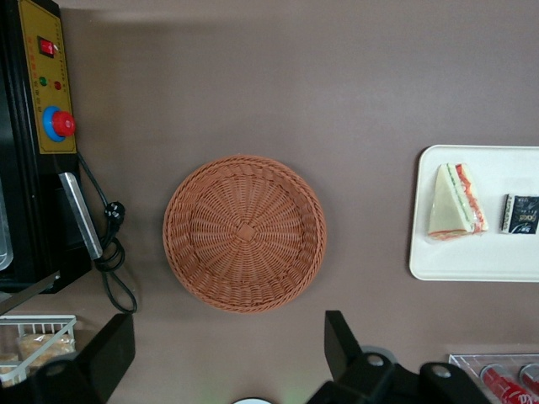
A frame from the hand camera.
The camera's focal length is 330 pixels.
Q: Which way, right or left, should you tell someone standing behind the camera and facing the same way to turn so the sandwich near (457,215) is straight ahead?
A: right
Q: Looking at this photo directly, which side of the picture is the sandwich on, left or right?
A: right
